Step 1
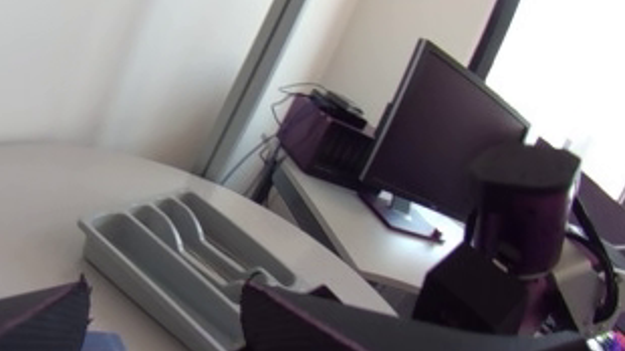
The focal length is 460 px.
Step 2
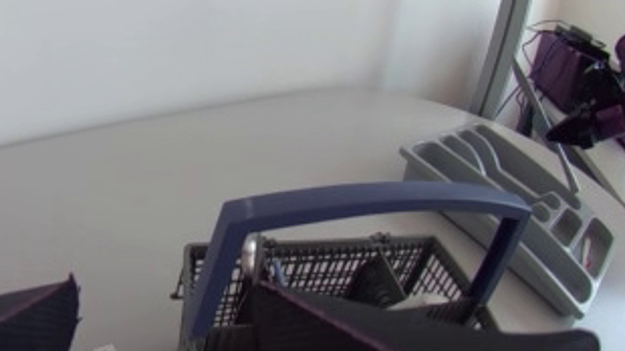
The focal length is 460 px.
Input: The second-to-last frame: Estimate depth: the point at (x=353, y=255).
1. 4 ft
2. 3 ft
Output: 1
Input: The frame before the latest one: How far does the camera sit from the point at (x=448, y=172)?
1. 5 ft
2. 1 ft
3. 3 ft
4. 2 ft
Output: 1
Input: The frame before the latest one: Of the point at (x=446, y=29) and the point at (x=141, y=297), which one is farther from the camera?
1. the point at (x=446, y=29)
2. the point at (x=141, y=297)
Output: 1
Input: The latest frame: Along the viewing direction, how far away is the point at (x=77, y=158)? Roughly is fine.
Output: 2 ft
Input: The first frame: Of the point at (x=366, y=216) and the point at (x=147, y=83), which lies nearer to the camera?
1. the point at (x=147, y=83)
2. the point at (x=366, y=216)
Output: 1
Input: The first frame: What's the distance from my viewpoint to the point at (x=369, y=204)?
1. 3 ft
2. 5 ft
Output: 2
